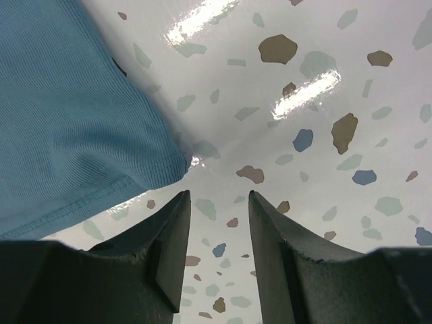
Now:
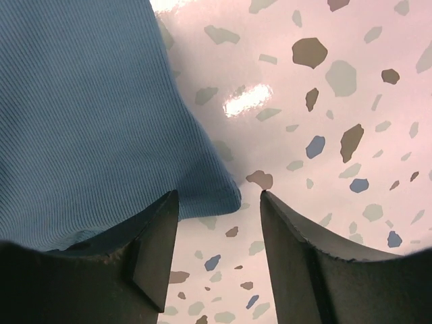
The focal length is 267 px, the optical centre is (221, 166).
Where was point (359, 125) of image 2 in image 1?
[350, 114]
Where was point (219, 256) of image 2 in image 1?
[225, 244]
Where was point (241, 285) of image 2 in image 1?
[251, 273]
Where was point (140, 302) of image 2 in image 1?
on the gripper
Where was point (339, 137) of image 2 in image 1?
[329, 128]
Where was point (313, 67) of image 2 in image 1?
[285, 63]
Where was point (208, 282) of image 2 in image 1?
[219, 267]
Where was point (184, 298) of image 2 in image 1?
[200, 279]
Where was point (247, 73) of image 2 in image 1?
[219, 79]
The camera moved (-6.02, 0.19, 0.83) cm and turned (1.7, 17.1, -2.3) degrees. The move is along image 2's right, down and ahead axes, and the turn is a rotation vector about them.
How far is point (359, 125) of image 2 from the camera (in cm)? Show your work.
Match in image 1: (350, 114)
Lens distortion: small
With the camera's turn undone = (350, 114) rotated by (-1.7, -17.1, 2.3) degrees = (263, 130)
Disparity in x = 263 - 359 = -96 px
Pixels from centre = 263 - 221 = 42 px
Depth = (focal length * move right - pixels from centre * move ahead) / disparity = (267 * (-6.02) - 42 * 0.83) / (-96) = (-1607.34 - 34.86) / (-96) = -1642.2 / (-96) = 17.1 cm
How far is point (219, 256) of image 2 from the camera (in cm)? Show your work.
Match in image 1: (225, 244)
Lens distortion: small
With the camera's turn undone = (225, 244) rotated by (-1.7, -17.1, 2.3) degrees = (139, 255)
Disparity in x = 139 - 219 = -80 px
Pixels from centre = 139 - 221 = -82 px
Depth = (focal length * move right - pixels from centre * move ahead) / disparity = (267 * (-6.02) - (-82) * 0.83) / (-80) = (-1607.34 - (-68.06)) / (-80) = -1539.28 / (-80) = 19.2 cm
